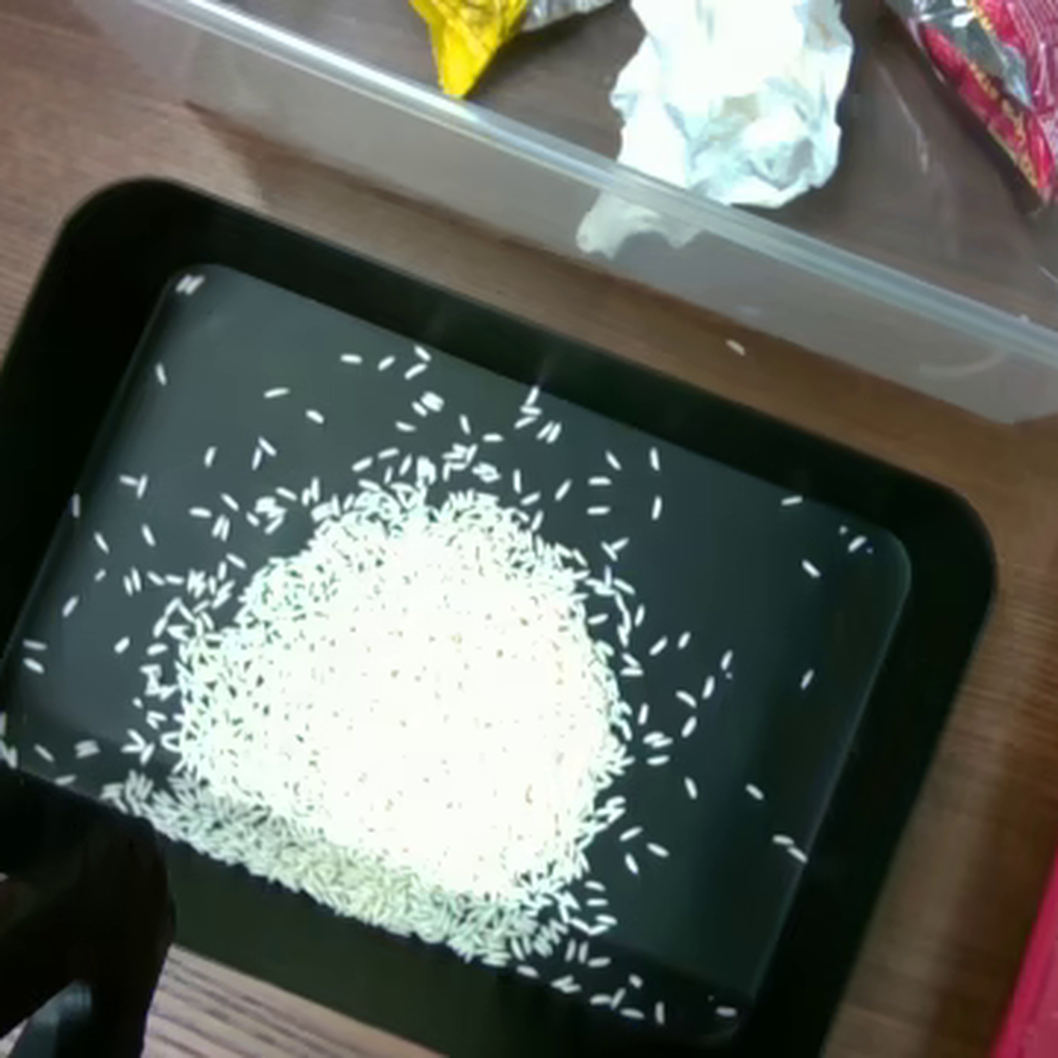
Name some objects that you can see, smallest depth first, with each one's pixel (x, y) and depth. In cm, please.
- crumpled white paper: [727, 101], 26.5 cm
- white rice pile: [409, 721], 28.3 cm

